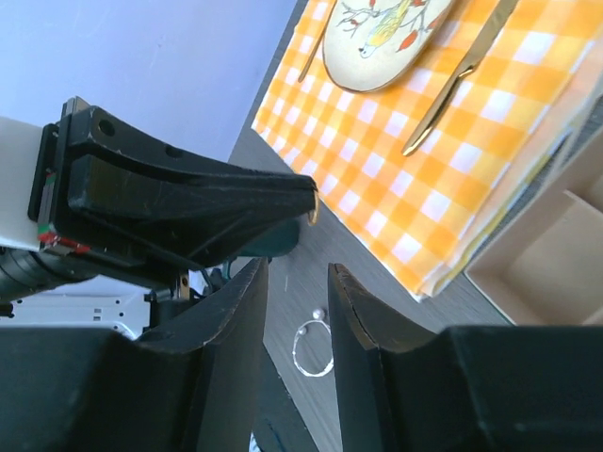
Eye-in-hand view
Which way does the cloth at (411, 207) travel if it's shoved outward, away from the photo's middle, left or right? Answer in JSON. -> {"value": "right"}
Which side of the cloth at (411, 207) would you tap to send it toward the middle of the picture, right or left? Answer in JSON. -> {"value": "right"}
